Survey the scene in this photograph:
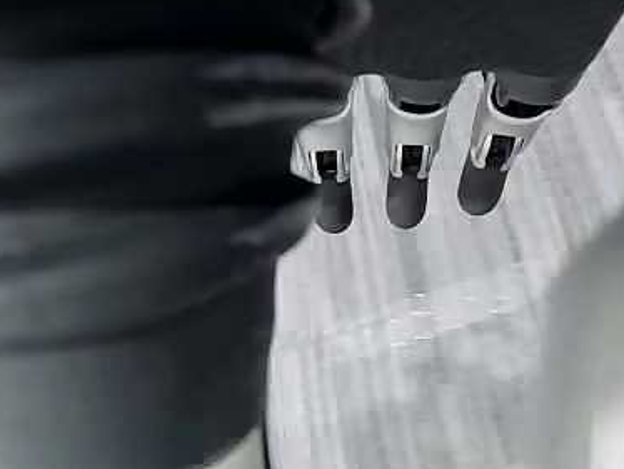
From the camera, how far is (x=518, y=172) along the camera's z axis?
61.2 cm

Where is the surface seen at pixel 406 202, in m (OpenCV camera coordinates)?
(0.031, -0.010, 0.163)

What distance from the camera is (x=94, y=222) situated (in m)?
0.054

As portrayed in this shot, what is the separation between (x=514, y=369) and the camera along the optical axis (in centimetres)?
55.4

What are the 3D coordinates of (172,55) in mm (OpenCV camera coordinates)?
(-13, -17, 51)

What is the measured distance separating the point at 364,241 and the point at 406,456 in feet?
0.945

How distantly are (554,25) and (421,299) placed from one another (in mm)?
585

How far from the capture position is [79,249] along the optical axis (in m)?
0.054

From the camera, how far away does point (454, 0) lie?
7.1cm

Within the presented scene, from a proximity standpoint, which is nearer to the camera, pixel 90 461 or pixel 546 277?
pixel 90 461

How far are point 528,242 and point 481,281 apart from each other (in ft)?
0.240

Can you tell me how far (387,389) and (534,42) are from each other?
0.602 meters

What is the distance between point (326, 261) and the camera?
74.1cm

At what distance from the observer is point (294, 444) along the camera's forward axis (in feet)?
2.261

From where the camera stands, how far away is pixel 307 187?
0.071m

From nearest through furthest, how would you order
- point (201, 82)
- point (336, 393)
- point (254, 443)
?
point (201, 82)
point (254, 443)
point (336, 393)

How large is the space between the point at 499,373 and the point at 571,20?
21.77 inches

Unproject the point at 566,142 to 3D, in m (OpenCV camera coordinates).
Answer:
(0.312, -0.113, 0.588)

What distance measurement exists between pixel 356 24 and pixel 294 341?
69.1cm

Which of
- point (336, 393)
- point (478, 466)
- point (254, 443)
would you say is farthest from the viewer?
point (336, 393)

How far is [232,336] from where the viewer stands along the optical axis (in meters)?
0.066

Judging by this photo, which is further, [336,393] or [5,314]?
[336,393]

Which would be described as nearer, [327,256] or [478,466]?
[478,466]
